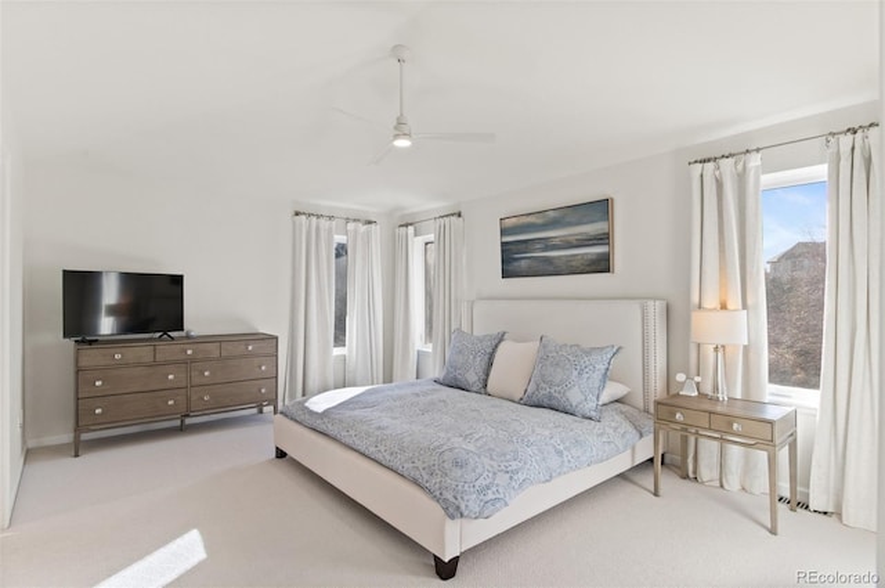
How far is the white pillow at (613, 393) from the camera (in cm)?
354.3
